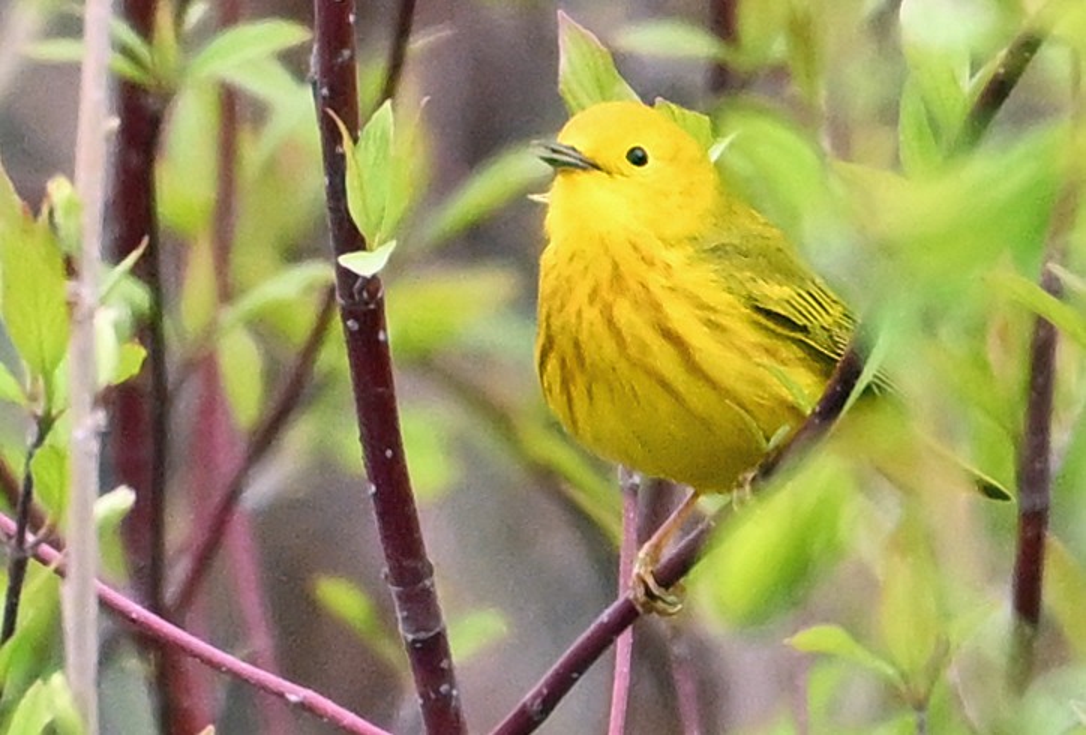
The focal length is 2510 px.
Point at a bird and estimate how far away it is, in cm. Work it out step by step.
Location: (671, 312)
Edges: (612, 105), (675, 609)
Span in pixels = √((675 − 612)² + (609 − 105)²) = 508 px
Physical span ≈ 8.3 cm
Depth = focal length × physical span ÷ span in pixels = 2510 × 8.3 ÷ 508 = 41.0 cm
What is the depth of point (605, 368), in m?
0.400
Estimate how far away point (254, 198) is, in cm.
43.5
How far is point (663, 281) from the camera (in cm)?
41.2
